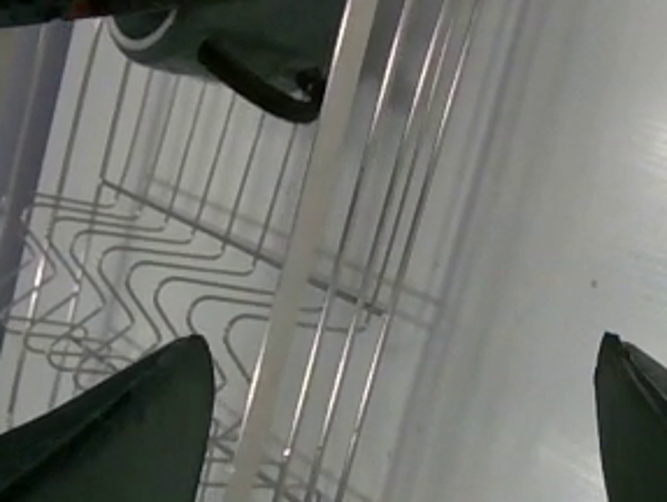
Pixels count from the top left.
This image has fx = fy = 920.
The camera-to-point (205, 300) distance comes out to 569 mm.
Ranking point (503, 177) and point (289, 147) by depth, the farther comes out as point (289, 147).
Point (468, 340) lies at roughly 428 mm from the camera.
